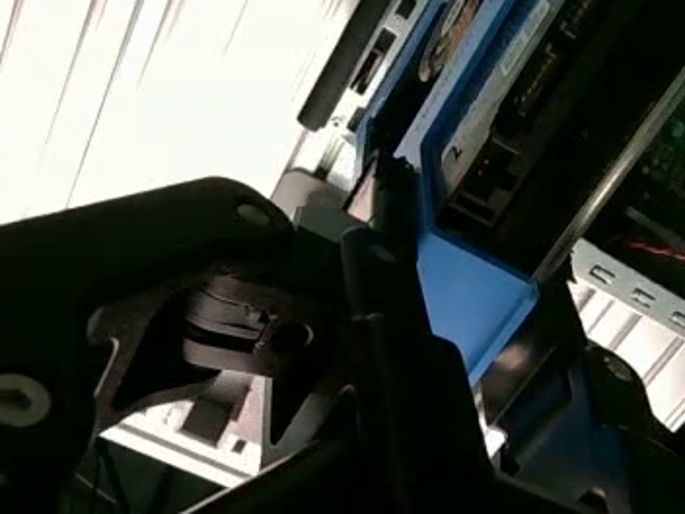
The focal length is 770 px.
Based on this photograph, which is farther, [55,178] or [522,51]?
[55,178]

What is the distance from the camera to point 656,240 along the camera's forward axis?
325mm

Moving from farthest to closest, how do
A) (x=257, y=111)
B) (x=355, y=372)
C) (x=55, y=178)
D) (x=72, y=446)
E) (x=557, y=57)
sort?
(x=55, y=178) → (x=257, y=111) → (x=557, y=57) → (x=355, y=372) → (x=72, y=446)

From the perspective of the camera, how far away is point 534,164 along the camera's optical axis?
13.4 cm

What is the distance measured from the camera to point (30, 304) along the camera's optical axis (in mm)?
80

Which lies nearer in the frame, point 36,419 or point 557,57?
point 36,419

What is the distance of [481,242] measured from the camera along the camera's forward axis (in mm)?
139

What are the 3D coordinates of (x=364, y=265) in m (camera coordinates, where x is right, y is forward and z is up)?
(0.003, 0.108, -0.001)

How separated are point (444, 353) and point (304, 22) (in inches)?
15.52

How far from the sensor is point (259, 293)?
106 millimetres

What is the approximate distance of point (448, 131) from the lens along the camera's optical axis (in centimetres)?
15.5

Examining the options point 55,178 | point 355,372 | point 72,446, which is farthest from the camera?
point 55,178

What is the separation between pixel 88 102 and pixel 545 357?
16.86 inches

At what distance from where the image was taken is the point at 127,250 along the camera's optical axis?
93 mm

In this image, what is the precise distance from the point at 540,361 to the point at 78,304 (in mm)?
76

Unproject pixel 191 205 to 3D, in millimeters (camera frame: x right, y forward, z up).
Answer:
(-20, 106, 7)

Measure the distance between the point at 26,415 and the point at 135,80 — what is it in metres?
0.444

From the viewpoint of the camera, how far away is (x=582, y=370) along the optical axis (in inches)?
4.62

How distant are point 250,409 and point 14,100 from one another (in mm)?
260

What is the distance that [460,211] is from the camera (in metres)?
0.139

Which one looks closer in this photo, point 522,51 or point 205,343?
point 205,343

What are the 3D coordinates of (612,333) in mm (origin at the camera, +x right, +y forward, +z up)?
(192, 531, -55)

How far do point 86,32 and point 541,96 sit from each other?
0.403m
